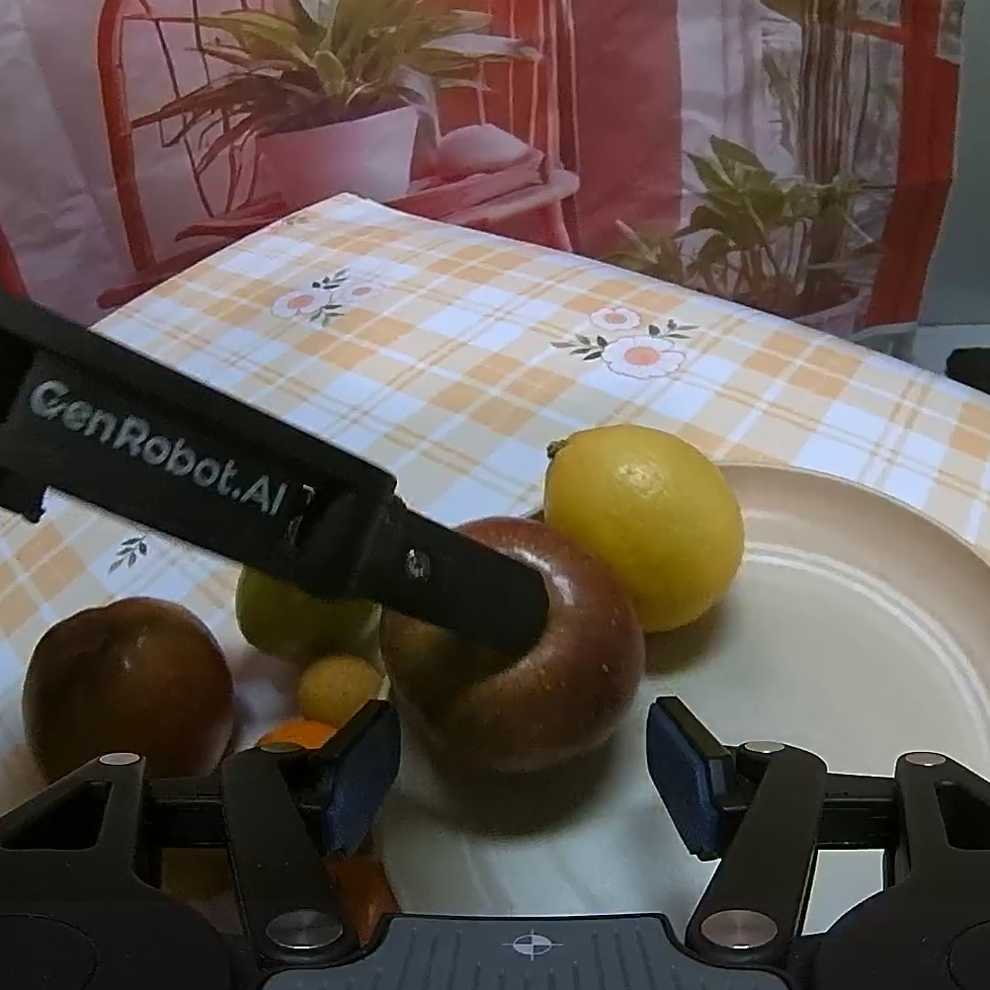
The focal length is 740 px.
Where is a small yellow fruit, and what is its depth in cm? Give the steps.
Position in the image: (636, 494)
Opposite edges: (577, 434), (722, 594)
Span in pixels = sqrt((722 - 577)**2 + (594 - 434)**2) = 216 px
True span ~ 6.1 cm
Distance from the camera = focal length * true span / span in pixels = 740 * 6.1 / 216 = 20.9 cm
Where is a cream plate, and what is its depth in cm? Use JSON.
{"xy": [862, 636], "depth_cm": 21.1}
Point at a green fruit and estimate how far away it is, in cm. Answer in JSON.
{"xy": [286, 623], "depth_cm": 20.7}
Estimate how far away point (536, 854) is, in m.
0.179
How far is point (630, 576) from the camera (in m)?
0.194
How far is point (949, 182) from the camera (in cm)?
72.4
